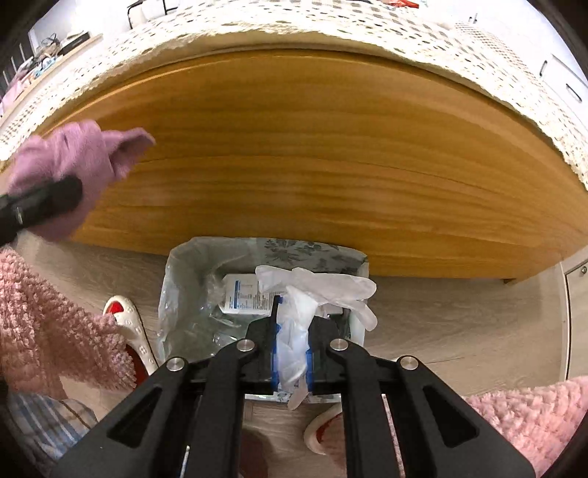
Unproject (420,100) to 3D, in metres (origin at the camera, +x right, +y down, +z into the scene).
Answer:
(0.071, -0.080, 0.093)

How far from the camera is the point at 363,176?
0.525ft

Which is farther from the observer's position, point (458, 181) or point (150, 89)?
point (458, 181)

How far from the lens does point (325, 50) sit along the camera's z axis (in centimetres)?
8.0

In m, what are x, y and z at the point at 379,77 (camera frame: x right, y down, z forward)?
(0.045, -0.086, 0.087)

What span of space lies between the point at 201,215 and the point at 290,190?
11.1 centimetres

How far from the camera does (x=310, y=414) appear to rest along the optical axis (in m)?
0.33

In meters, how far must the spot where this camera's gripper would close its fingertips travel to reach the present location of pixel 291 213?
0.11

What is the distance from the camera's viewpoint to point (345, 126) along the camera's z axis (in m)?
0.12

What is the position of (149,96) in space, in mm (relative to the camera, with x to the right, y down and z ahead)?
(-94, -96, 102)

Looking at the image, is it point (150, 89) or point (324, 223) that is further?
point (324, 223)

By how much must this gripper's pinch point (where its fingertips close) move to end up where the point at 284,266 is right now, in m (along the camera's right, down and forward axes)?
(-0.013, -0.004, 0.196)

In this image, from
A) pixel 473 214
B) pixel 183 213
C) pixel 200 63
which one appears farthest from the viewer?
pixel 183 213

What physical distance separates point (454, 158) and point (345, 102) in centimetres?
9.0

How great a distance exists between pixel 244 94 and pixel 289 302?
0.382ft

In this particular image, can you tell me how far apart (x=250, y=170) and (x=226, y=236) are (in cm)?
13.0

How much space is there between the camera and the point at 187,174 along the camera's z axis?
17.3 centimetres

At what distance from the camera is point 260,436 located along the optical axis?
1.049 feet

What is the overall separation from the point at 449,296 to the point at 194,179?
514 mm

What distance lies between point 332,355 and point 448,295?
47.0cm

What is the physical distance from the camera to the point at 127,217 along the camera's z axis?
0.850ft

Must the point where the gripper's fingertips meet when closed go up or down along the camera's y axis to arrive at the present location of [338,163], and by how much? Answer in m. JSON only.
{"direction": "up", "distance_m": 0.093}

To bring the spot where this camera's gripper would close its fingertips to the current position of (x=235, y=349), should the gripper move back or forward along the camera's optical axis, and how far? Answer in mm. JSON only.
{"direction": "back", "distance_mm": 56}

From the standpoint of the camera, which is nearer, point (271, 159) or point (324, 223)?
point (271, 159)

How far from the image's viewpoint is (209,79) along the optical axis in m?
0.10

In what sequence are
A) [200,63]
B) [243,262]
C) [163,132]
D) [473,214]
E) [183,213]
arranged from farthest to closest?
[243,262], [183,213], [473,214], [163,132], [200,63]

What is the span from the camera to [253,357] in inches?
2.87
